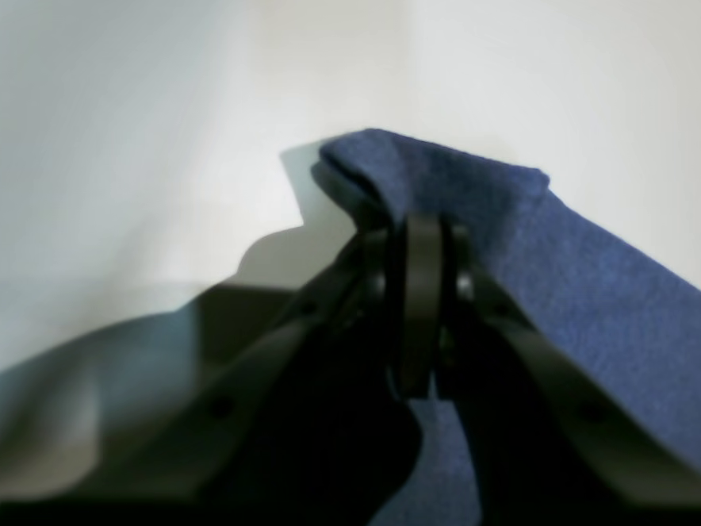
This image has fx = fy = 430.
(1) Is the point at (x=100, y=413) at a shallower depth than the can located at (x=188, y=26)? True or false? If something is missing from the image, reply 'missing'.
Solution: missing
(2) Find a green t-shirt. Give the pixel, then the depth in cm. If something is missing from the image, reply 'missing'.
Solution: missing
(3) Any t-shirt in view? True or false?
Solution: true
